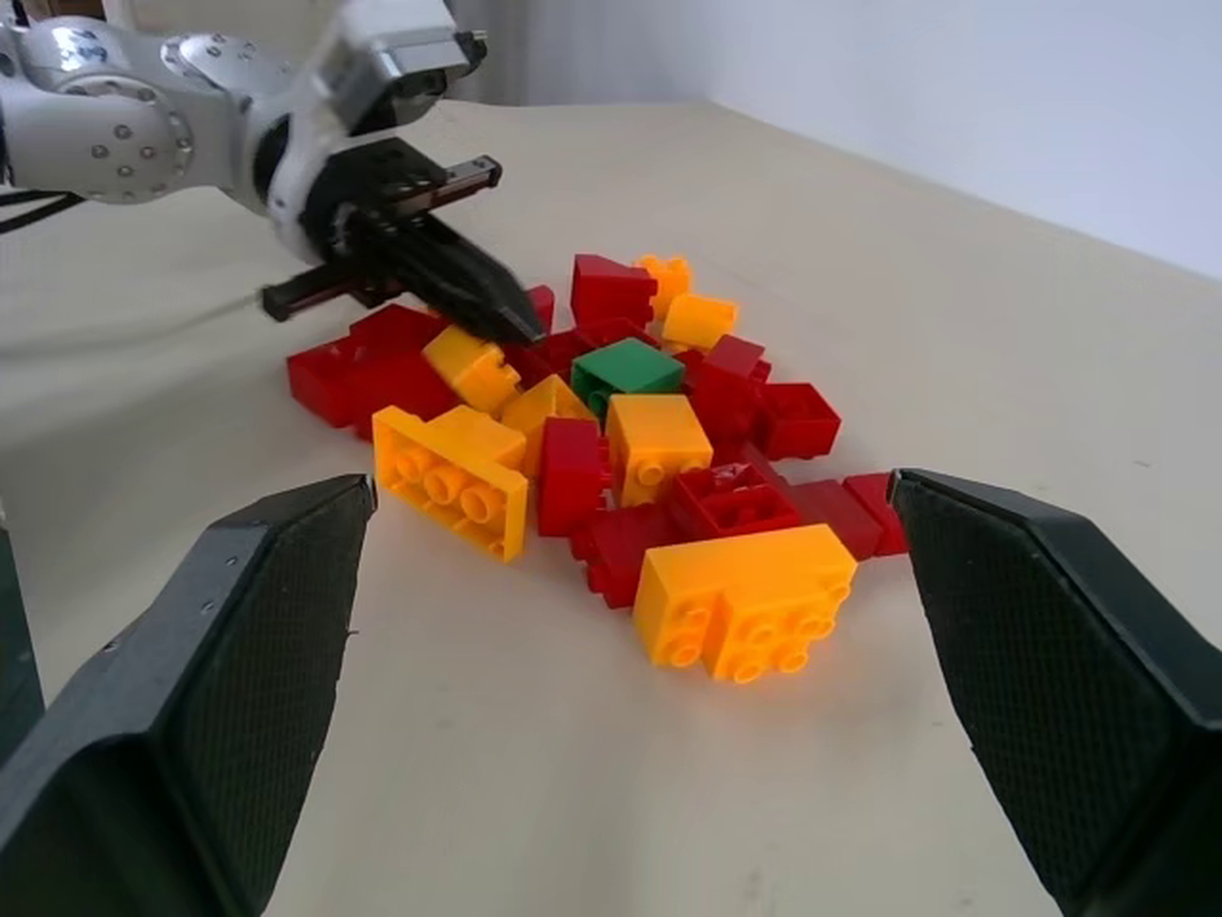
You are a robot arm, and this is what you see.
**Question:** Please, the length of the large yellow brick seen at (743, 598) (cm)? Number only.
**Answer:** 6.5

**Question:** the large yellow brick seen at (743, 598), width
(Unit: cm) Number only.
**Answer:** 4.2

